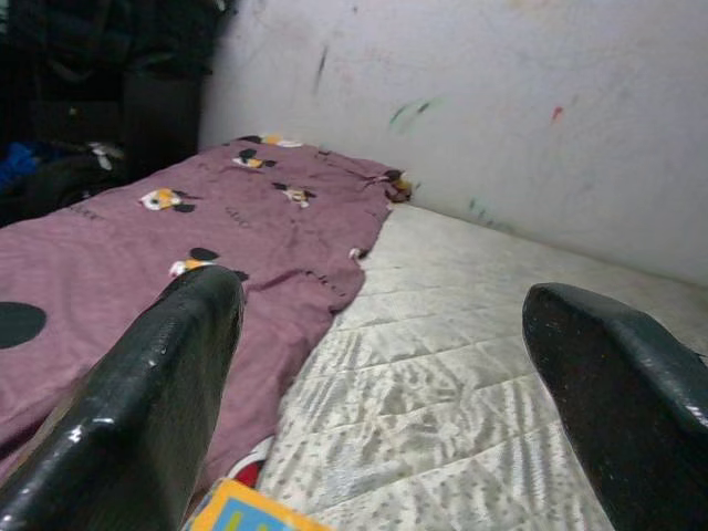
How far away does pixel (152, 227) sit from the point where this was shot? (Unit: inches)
Pixel (152, 227) is at a depth of 35.3 in.
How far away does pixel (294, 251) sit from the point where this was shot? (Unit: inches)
Pixel (294, 251) is at a depth of 36.5 in.
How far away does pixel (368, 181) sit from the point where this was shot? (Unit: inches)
Pixel (368, 181) is at a depth of 54.2 in.
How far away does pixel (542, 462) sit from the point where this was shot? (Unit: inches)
Pixel (542, 462) is at a depth of 23.0 in.
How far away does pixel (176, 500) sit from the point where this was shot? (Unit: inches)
Pixel (176, 500) is at a depth of 2.7 in.
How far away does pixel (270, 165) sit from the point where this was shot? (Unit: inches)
Pixel (270, 165) is at a depth of 51.9 in.
